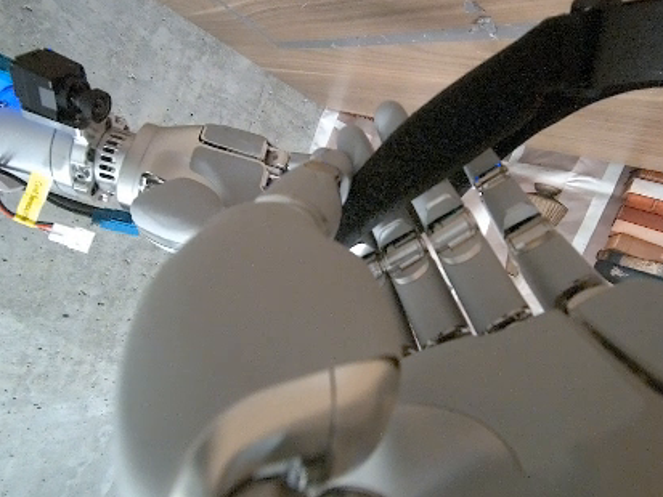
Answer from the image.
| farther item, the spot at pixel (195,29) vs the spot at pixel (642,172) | spot at pixel (195,29) |
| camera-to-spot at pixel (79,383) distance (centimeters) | 81.3 |
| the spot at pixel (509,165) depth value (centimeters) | 54.3 |
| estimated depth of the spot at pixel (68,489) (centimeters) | 85.4 |
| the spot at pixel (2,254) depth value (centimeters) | 70.3 |
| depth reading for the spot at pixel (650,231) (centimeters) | 37.7 |
